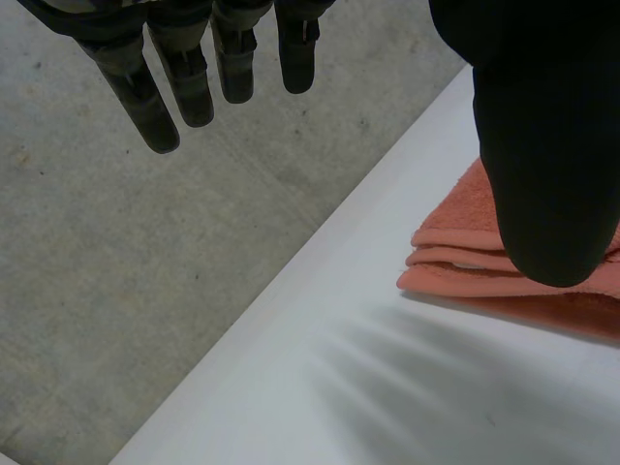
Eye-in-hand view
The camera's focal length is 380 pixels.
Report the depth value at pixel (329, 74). 28.2 inches
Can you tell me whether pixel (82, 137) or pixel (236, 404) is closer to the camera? pixel (236, 404)
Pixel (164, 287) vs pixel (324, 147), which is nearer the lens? pixel (164, 287)
